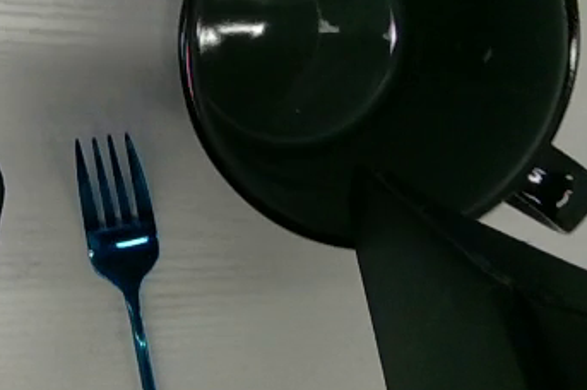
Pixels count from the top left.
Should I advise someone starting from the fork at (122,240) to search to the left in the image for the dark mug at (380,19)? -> no
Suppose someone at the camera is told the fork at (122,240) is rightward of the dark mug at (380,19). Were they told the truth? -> no
